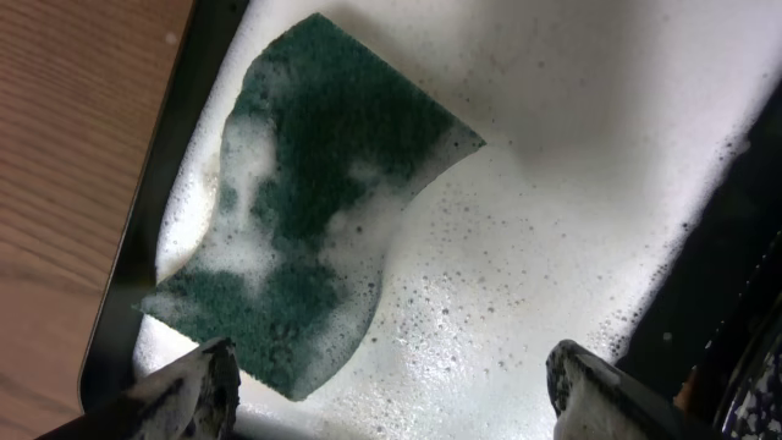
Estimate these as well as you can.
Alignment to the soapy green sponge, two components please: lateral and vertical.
Left by 0.029 meters / up by 0.015 meters.
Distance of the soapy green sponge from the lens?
0.138 meters.
